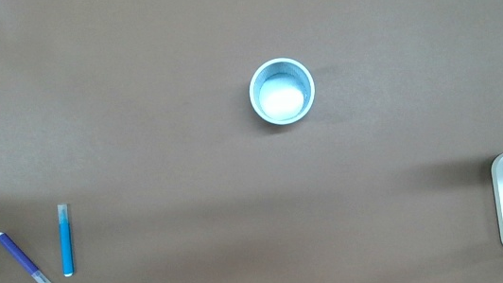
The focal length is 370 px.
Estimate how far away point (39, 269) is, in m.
0.672
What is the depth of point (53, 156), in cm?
64.2
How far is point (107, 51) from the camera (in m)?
0.610
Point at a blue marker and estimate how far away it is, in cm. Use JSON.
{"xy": [63, 216], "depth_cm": 64.8}
